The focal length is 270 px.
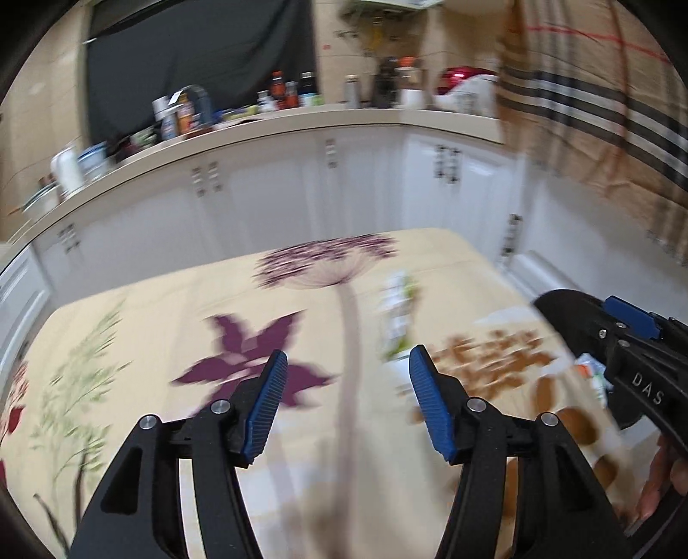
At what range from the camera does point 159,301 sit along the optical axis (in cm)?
27.0

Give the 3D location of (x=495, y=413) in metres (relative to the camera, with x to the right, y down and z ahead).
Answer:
(0.046, 0.039, 0.067)

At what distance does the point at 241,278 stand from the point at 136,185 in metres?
0.895

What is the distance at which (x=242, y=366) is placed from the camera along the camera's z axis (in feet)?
0.645

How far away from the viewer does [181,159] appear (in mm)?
734

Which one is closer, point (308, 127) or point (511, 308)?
point (511, 308)

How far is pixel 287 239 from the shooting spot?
1.081 meters

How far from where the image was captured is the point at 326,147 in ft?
2.919

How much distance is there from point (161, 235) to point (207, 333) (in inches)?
36.77

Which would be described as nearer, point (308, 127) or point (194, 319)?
point (194, 319)

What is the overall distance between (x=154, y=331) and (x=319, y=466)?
22.4cm

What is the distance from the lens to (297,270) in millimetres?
297

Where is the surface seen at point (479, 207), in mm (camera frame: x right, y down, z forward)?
(382, -235, 671)

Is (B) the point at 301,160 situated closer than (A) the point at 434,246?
No

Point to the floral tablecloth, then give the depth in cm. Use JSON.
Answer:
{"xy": [241, 301], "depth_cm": 26.0}

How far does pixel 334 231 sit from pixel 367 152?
0.369m

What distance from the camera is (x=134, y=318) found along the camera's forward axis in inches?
9.66

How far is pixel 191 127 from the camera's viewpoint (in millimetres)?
1062
